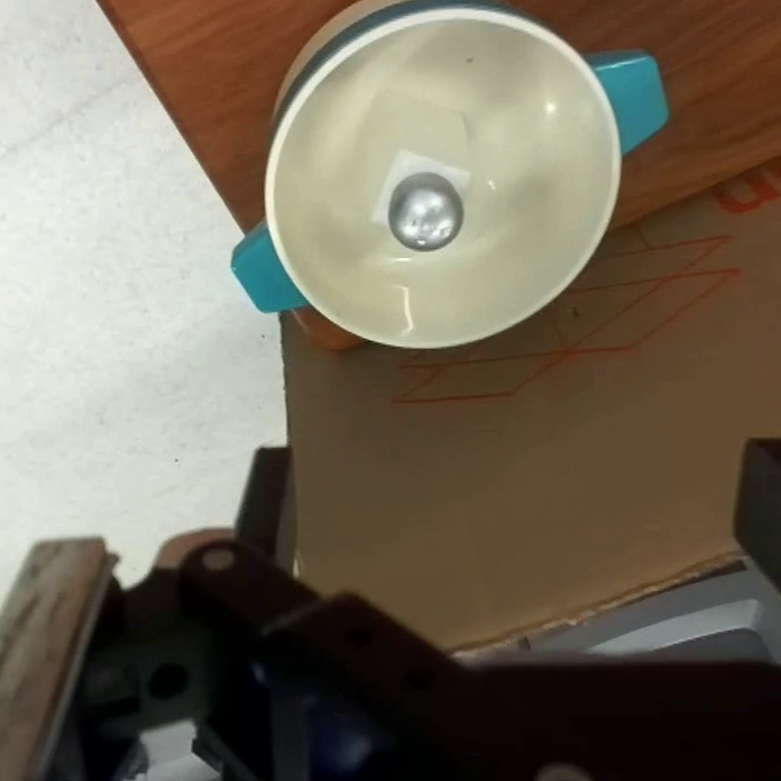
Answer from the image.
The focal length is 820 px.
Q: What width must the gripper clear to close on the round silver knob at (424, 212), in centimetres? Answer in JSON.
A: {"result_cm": 2.5}
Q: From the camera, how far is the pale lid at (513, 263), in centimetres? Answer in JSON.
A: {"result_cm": 30.9}
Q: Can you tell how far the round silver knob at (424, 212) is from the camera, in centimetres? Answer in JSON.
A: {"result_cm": 26.8}
